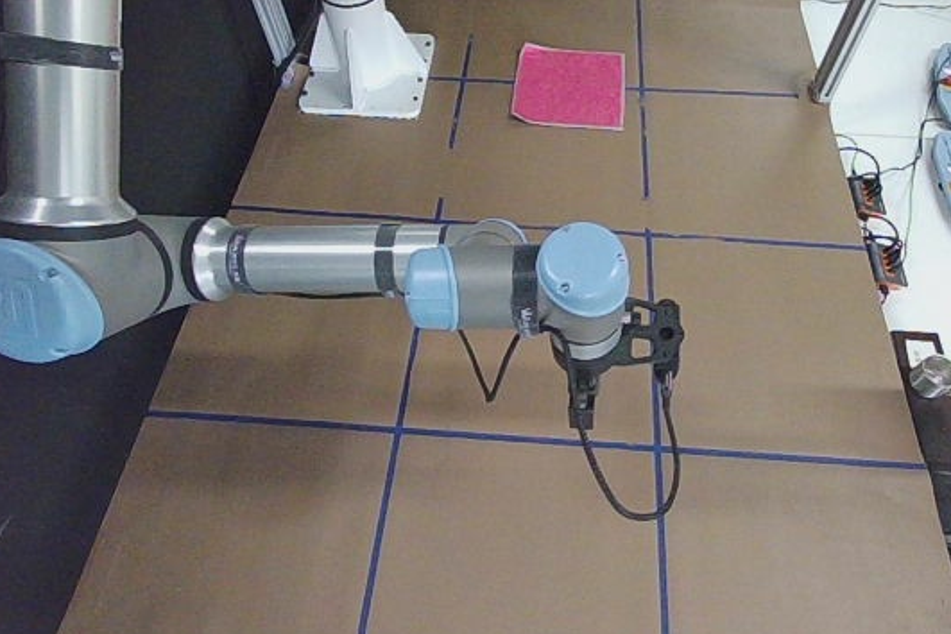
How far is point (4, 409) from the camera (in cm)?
85.7
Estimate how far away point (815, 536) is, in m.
0.933
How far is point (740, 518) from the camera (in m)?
0.948
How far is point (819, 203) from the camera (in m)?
1.277
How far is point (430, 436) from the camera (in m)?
1.015
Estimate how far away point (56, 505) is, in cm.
99.2
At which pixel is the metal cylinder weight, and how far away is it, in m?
(932, 376), 1.081 m
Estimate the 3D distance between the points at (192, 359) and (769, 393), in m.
0.939
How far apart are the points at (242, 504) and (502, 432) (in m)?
0.389
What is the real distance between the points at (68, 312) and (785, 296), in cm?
103.5
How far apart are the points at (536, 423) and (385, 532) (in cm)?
26.7
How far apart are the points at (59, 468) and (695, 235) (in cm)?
110.1
